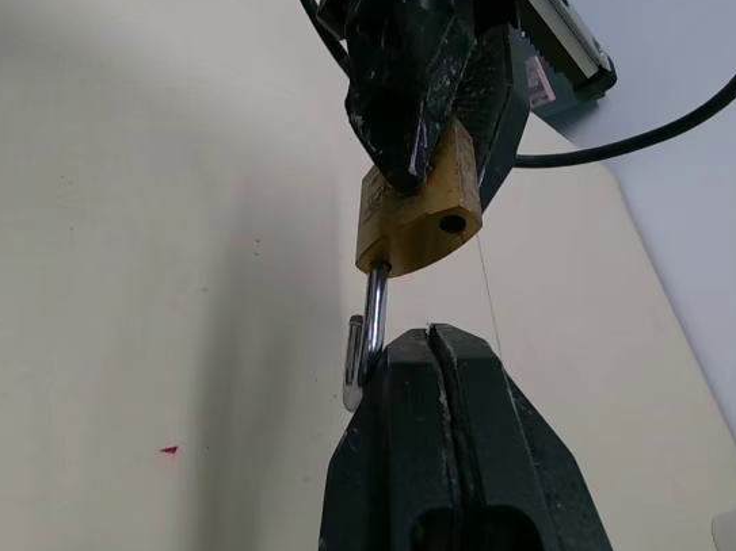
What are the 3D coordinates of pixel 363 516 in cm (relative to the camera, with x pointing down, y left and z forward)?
(2.7, 0.0, 5.9)

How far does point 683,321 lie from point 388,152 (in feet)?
2.202

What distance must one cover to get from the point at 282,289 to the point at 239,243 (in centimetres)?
3.1

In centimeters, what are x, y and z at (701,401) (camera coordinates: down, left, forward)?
(12.6, -33.3, 51.9)

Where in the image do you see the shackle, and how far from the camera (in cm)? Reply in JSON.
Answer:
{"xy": [373, 320], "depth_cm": 9.4}

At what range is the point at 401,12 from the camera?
0.094 m

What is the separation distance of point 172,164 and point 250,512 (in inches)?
6.56

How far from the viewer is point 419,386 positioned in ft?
0.229

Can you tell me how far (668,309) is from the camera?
602 millimetres

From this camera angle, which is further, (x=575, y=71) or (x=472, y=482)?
(x=575, y=71)

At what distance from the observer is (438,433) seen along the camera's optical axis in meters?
0.064

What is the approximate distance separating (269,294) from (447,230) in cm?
16.8

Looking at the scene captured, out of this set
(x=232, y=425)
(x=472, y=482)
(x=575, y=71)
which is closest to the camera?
(x=472, y=482)

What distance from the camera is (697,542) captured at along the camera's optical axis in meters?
0.379

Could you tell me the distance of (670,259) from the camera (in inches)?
26.69

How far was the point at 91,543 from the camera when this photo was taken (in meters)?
0.160

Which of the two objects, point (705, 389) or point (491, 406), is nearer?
point (491, 406)

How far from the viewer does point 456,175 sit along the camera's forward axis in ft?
0.321
